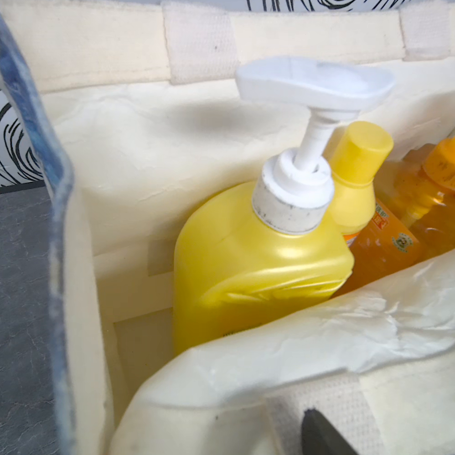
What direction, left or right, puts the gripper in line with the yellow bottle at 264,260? right
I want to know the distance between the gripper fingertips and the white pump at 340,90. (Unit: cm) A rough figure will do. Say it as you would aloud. eleven centimetres
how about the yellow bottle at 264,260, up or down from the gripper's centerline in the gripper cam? up
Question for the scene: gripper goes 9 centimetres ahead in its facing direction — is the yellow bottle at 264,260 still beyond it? no
